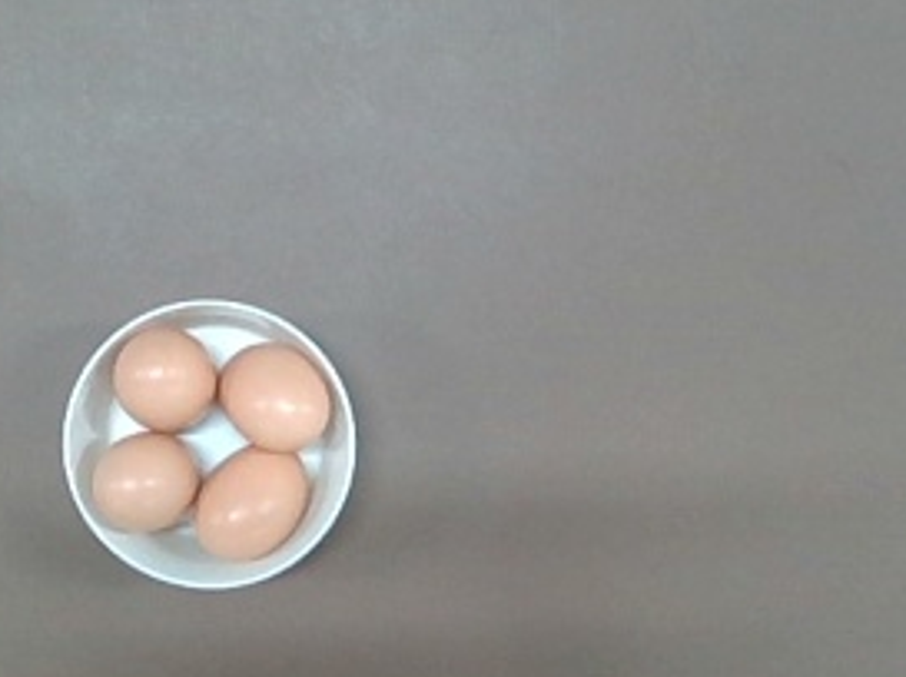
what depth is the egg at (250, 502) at Approximately 52.0 cm
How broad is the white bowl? Approximately 11.9 cm
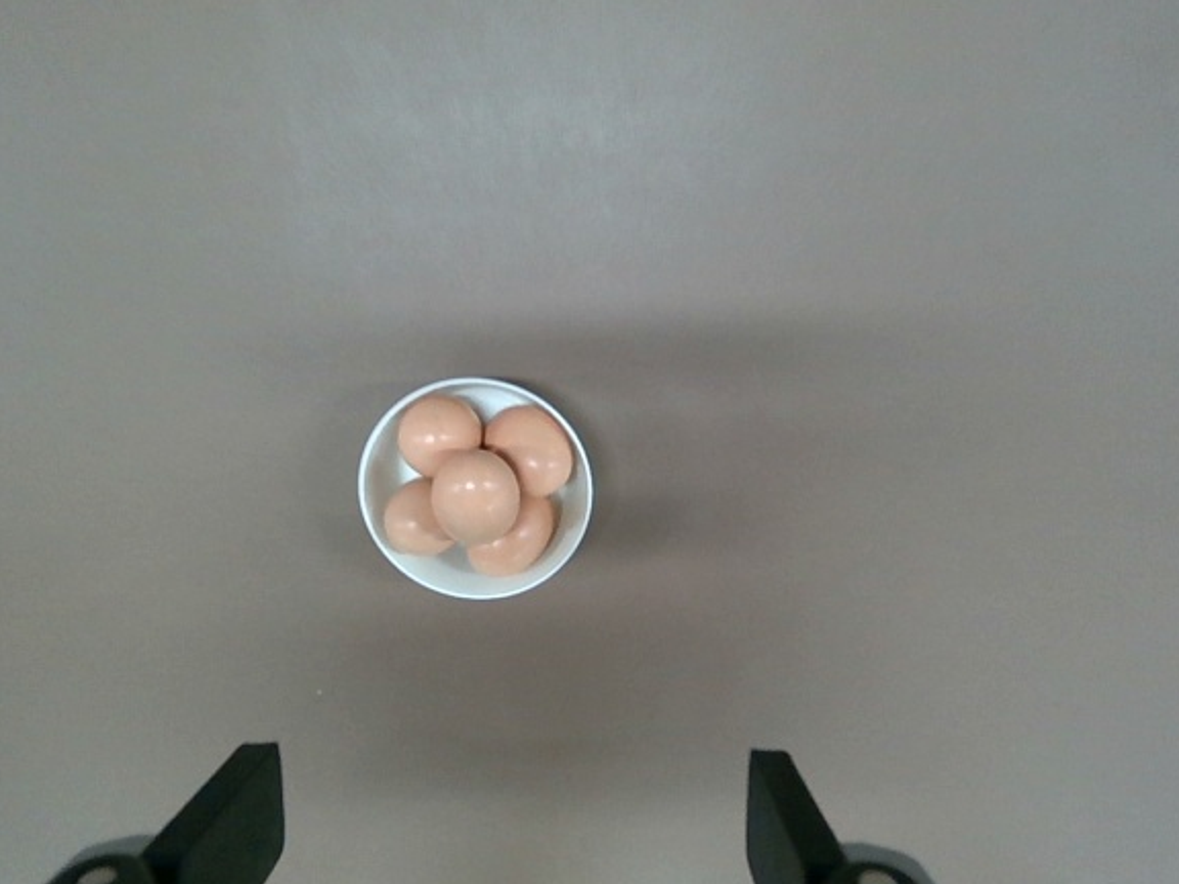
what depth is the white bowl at Approximately 42.6 cm
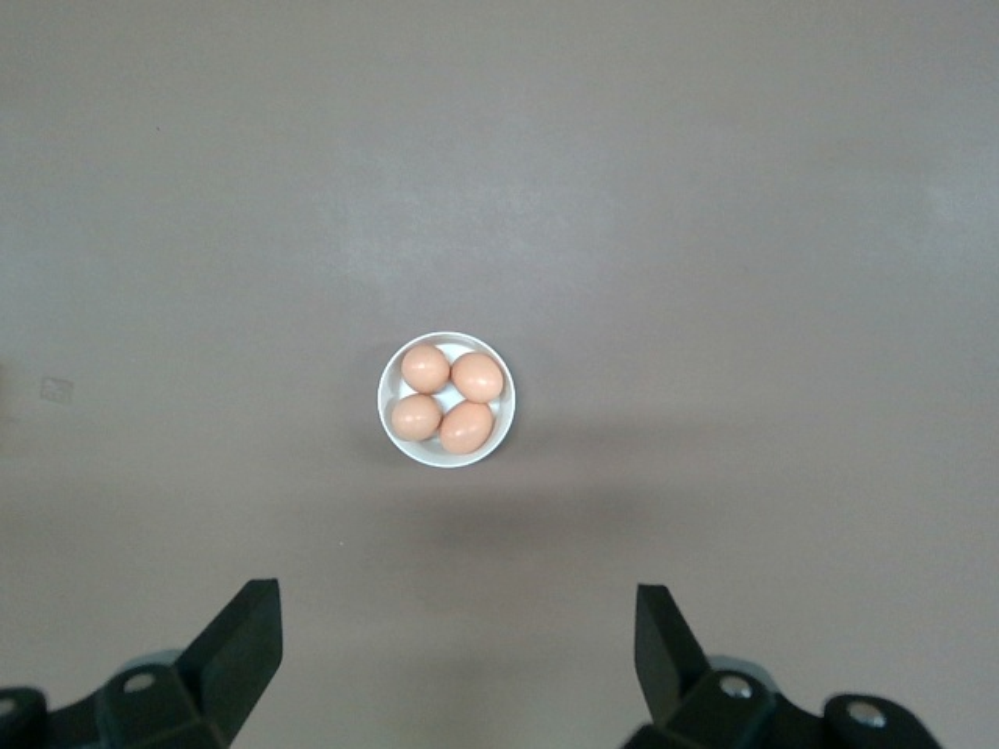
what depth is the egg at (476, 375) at Approximately 51.8 cm
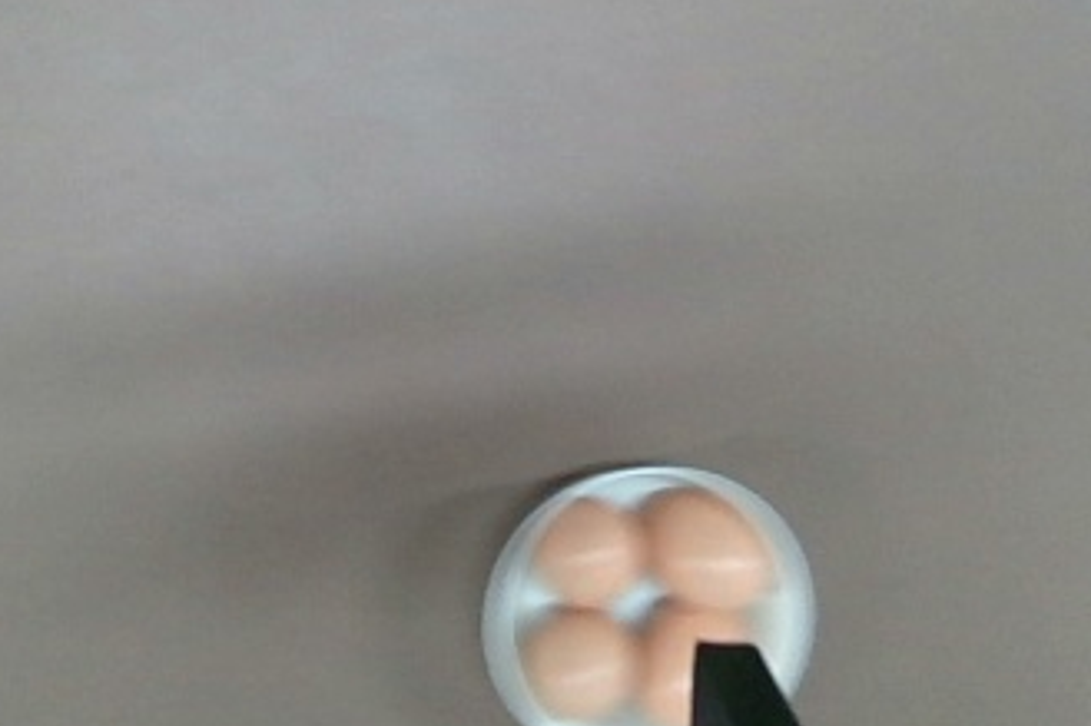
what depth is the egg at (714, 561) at Approximately 48.5 cm
